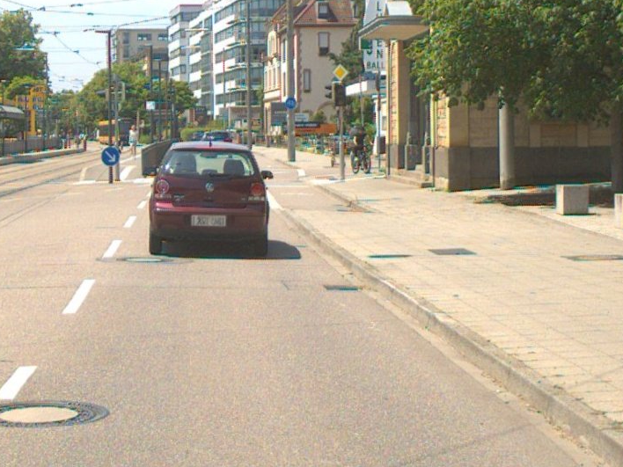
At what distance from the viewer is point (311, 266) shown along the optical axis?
17587 mm

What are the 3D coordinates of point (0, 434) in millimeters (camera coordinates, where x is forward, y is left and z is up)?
(7411, 1625, -999)

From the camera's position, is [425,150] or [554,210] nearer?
[554,210]

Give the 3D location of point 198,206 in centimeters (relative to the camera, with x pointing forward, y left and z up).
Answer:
(1820, 145, 33)

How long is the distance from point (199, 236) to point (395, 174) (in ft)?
84.8

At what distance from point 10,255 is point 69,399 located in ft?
35.0

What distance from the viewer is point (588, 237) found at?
20199 millimetres

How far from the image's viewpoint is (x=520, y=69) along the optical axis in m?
28.9

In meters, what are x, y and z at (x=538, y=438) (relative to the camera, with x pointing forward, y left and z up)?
(7.66, -1.18, -1.02)

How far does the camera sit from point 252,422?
25.7ft

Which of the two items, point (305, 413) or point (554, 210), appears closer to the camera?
point (305, 413)

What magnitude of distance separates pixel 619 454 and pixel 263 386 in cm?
250

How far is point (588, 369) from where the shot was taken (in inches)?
360

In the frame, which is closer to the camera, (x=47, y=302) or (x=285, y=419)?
(x=285, y=419)

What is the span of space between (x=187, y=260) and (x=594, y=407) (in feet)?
34.6

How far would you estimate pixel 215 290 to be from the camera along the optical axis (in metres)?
14.6

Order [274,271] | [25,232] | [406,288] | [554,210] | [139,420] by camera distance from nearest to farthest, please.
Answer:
[139,420]
[406,288]
[274,271]
[25,232]
[554,210]

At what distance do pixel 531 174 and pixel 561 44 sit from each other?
9.02 m

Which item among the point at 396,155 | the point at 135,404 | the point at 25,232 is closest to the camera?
the point at 135,404

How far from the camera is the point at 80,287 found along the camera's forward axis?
14.6m

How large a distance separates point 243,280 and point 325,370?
6284 millimetres

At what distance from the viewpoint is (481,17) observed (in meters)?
29.1

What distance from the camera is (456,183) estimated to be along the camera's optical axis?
35643 mm
